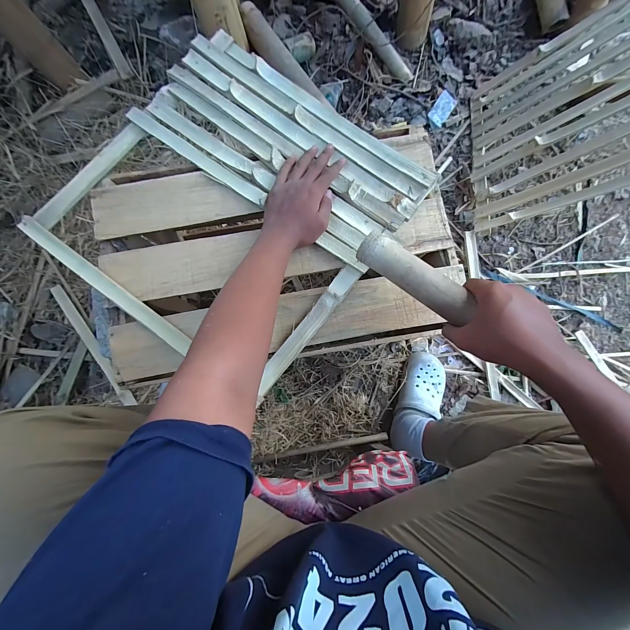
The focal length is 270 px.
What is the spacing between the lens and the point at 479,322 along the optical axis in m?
0.313

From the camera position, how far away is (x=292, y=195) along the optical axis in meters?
0.418

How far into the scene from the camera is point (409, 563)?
26.7 centimetres

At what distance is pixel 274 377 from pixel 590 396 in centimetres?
35.6

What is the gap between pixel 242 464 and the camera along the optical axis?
211 mm

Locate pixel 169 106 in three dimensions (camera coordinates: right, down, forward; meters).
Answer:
(-0.256, -0.366, 0.472)

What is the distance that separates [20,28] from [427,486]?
138.1 cm

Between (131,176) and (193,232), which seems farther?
(193,232)

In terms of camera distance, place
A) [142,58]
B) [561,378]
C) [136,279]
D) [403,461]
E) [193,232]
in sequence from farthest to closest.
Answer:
[142,58] → [193,232] → [403,461] → [136,279] → [561,378]

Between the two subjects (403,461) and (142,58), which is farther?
(142,58)

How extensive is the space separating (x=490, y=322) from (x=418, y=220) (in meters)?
0.229

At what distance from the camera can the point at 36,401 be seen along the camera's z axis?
0.764 meters

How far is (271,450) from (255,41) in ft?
3.840

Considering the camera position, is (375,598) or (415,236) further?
(415,236)

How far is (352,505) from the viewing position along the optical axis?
1.602 feet

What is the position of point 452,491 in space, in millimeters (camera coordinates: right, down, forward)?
(193, 249, 379)

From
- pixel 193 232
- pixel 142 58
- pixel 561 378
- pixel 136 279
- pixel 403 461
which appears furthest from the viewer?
pixel 142 58

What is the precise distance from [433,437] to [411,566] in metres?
0.352

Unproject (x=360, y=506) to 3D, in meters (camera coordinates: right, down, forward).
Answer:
(0.083, 0.348, 0.490)

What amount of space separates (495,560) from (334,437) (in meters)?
0.447

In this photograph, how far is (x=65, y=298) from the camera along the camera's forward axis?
0.779 m

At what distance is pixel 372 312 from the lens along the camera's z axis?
1.451ft

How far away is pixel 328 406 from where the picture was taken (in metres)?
0.750
